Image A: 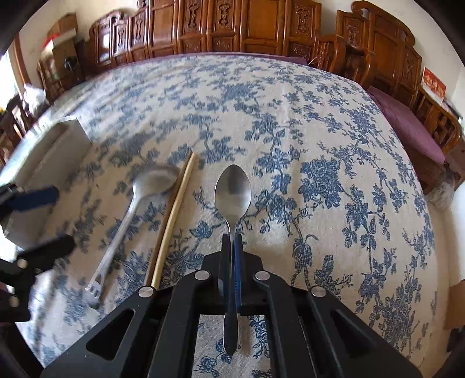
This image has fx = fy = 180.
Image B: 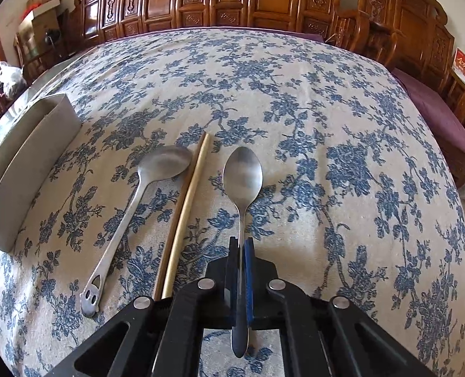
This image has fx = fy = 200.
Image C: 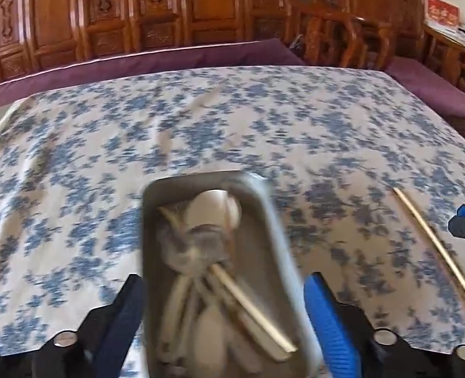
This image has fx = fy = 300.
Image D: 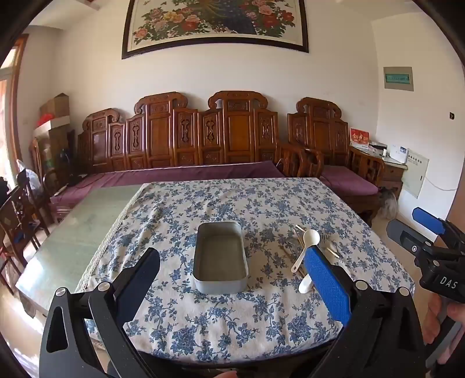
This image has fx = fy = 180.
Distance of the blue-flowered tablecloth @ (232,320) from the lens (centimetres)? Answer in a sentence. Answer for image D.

From the lens, the blue-flowered tablecloth @ (232,320) is about 30.5 cm away.

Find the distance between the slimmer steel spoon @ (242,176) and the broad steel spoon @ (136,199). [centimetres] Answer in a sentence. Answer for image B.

A straight line from the slimmer steel spoon @ (242,176) to the broad steel spoon @ (136,199) would be 8.6 cm long.

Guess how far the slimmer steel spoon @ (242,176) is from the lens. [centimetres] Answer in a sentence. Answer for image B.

The slimmer steel spoon @ (242,176) is at a depth of 15.2 cm.

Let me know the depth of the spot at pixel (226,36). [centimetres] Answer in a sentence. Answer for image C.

The depth of the spot at pixel (226,36) is 119.2 cm.

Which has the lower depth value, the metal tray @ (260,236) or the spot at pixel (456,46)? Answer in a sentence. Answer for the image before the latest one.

Comparing the metal tray @ (260,236) and the spot at pixel (456,46), the smaller distance from the camera belongs to the metal tray @ (260,236).

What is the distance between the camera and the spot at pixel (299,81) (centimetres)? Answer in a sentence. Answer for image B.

From the lens, the spot at pixel (299,81) is about 25.3 cm away.

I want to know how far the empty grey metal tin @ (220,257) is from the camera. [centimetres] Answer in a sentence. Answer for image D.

Seen from the camera, the empty grey metal tin @ (220,257) lies at a depth of 46.6 cm.

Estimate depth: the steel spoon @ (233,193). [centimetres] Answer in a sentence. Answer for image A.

The steel spoon @ (233,193) appears at a camera distance of 14.1 cm.

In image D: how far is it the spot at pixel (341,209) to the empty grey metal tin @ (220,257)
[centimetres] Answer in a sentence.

As the crow flies, the spot at pixel (341,209) to the empty grey metal tin @ (220,257) is 55.3 cm.

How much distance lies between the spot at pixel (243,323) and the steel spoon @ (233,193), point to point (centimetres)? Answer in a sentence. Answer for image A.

The estimated distance from the steel spoon @ (233,193) to the spot at pixel (243,323) is 9.8 cm.

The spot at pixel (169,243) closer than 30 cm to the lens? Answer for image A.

yes

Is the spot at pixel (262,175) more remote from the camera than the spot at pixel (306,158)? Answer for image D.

yes

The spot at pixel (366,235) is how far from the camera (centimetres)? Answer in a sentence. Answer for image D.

The range from the camera to the spot at pixel (366,235) is 51.4 cm.

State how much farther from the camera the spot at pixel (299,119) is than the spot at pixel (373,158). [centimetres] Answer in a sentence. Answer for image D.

Compared with the spot at pixel (373,158), the spot at pixel (299,119) is farther from the lens by 29.2 cm.

